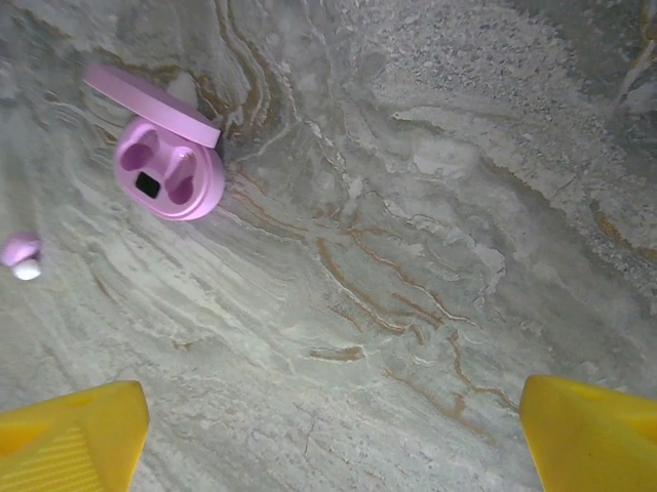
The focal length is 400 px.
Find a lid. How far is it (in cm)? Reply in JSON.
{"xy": [130, 91], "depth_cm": 14.4}
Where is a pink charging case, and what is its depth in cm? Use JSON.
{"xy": [167, 163], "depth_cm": 18.1}
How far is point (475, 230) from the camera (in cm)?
15.4
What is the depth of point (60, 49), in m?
0.230
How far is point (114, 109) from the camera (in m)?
0.216
